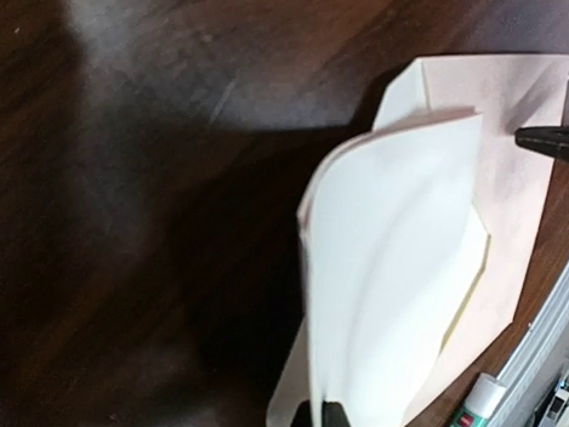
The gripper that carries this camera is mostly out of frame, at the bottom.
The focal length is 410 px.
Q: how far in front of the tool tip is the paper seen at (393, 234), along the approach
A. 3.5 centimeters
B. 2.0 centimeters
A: A
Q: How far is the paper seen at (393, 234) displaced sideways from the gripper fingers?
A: Right: 2.0 centimeters
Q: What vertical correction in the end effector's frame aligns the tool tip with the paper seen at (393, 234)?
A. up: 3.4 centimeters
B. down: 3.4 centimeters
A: A
